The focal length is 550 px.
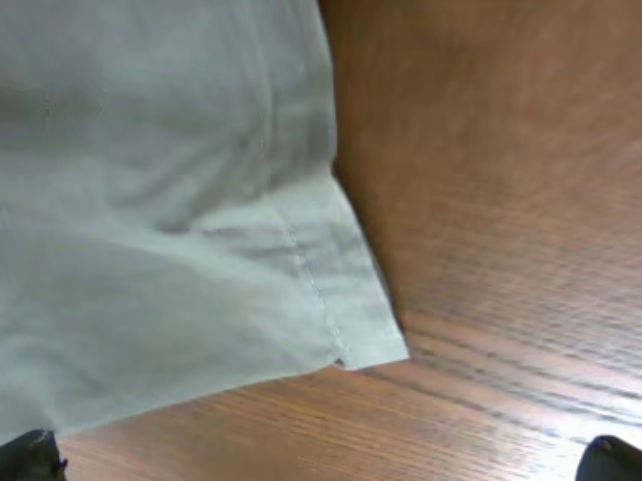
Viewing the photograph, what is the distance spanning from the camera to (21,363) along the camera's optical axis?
0.23 m

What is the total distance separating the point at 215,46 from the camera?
182 millimetres

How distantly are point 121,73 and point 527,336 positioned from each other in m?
0.16

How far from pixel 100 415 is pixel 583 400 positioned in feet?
0.62

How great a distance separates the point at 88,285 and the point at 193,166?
0.07 meters

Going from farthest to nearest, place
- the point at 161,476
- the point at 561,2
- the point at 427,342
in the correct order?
1. the point at 161,476
2. the point at 427,342
3. the point at 561,2

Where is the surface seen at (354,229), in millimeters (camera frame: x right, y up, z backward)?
(11, 4, -184)

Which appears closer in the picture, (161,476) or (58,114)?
(58,114)

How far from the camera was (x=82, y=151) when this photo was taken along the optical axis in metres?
0.20

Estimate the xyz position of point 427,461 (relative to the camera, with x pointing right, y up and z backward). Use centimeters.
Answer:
(3.9, -8.1, -19.7)

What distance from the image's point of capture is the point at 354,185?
0.594 ft

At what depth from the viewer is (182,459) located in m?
0.23

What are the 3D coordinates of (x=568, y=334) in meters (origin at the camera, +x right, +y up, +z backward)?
(0.079, -0.030, -0.174)

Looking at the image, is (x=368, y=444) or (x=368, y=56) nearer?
(x=368, y=56)

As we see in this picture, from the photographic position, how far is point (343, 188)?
18.2 cm

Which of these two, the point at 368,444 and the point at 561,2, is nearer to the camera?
the point at 561,2

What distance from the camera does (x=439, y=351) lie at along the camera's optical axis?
7.34 inches

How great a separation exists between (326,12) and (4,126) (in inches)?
5.08

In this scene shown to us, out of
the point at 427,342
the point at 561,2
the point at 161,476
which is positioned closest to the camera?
the point at 561,2

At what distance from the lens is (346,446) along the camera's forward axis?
204 mm

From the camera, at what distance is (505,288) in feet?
0.58

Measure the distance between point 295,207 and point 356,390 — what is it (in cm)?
7.0

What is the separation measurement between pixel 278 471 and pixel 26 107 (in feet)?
0.55
